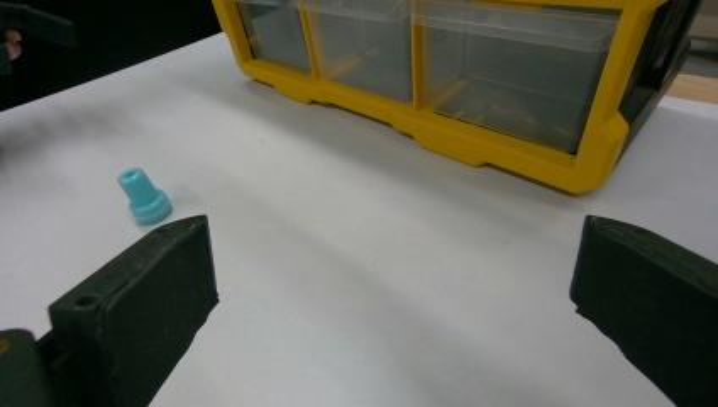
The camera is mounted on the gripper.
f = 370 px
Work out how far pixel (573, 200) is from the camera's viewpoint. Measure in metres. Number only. 0.224
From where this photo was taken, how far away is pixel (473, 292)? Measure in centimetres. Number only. 18.7
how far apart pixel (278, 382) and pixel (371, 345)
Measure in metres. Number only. 0.045
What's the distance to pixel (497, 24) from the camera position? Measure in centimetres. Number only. 19.9
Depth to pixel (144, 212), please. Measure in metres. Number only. 0.256
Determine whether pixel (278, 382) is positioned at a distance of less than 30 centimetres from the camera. Yes
